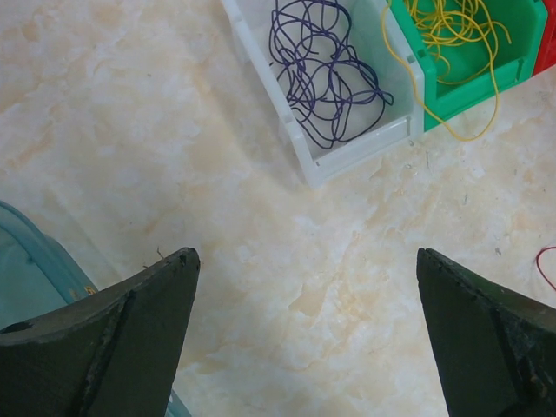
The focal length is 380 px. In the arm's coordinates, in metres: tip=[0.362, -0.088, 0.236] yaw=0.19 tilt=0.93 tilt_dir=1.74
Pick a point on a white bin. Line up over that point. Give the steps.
White bin: pixel (323, 162)
Going straight down, the gripper lands at: (299, 242)
Offset right in the image ≈ 0.021 m
Offset up in the image ≈ 0.071 m
Image right, in the arm's axes = (cos(yaw), sin(yaw)) = (cos(0.19), sin(0.19)) = (0.982, 0.189)
Image up, in the arm's axes = (-sin(yaw), cos(yaw)) = (-0.189, 0.982)
Move = offset right · image right + offset up · image up = 0.021 · (0.982, 0.189) + 0.071 · (-0.189, 0.982) = (0.007, 0.074) m
Target = tip + move = (0.362, -0.088) + (0.007, 0.074) = (0.369, -0.014) m
Distance to move = √(0.007² + 0.074²) = 0.074 m
Already lined up (within 0.02 m)? 0.074 ≥ 0.02, so no
